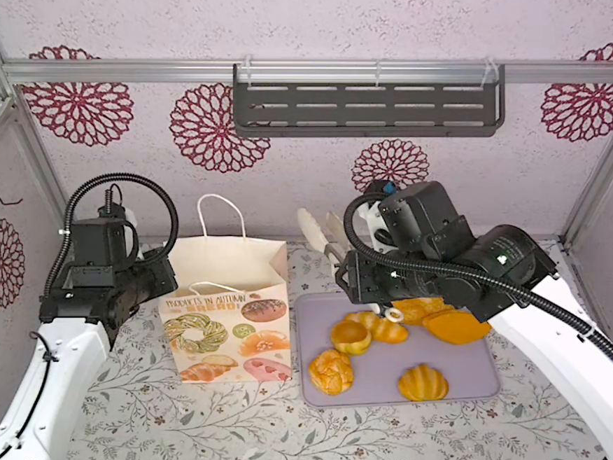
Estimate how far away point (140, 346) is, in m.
1.050
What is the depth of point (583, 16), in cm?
89.3
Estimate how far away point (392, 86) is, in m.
0.955
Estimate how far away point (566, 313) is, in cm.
44.5
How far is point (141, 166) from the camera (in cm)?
112.1
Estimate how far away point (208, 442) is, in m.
0.926
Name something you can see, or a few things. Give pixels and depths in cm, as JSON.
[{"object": "printed white paper bag", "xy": [225, 319], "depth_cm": 86.5}, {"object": "knotted golden bun", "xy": [332, 372], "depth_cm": 96.7}]
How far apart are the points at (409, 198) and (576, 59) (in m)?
0.684
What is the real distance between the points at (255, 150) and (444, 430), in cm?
67.4
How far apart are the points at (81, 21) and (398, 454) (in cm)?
92.6
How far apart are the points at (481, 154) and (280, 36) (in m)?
0.493
